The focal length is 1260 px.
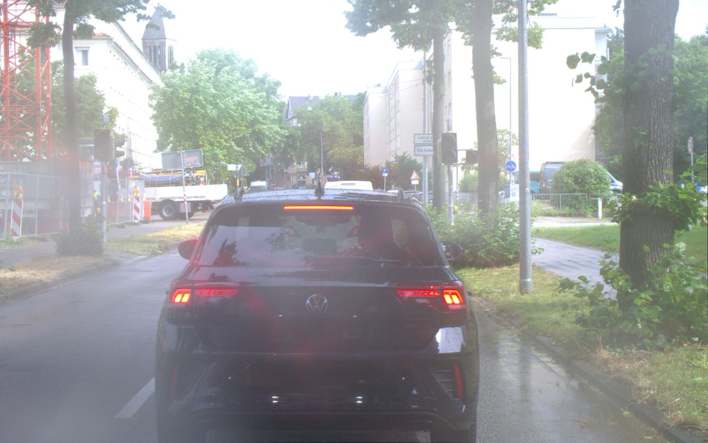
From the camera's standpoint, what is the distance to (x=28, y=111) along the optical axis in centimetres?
5551

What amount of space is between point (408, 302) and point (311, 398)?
691 mm

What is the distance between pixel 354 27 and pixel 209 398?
1251 inches

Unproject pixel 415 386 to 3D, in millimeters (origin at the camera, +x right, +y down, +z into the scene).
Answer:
(319, 845, 6356)

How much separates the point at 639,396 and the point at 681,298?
2188mm

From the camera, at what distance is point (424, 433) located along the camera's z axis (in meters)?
6.36

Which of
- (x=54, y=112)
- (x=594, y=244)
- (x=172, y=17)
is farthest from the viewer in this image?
(x=54, y=112)

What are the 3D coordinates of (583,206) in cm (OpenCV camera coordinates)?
(1132, -52, 6160)

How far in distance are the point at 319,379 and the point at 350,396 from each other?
18 cm

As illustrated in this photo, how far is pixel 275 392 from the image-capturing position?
6250mm

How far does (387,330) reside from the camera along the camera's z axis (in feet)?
20.8

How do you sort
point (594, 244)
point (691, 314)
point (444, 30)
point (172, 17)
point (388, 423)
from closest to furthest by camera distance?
point (388, 423) → point (691, 314) → point (172, 17) → point (594, 244) → point (444, 30)

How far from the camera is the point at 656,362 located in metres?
10.6

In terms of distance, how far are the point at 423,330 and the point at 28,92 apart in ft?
163

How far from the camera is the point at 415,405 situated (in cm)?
632

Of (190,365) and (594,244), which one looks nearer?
(190,365)

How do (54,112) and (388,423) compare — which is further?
(54,112)

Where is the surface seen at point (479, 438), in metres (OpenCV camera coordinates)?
(0.65, 1.11, 6.38)

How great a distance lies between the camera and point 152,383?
630 cm

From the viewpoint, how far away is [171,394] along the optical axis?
6.37m

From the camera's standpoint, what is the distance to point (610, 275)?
1149cm

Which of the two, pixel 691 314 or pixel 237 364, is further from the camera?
pixel 691 314

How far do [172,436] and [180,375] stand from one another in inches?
12.0
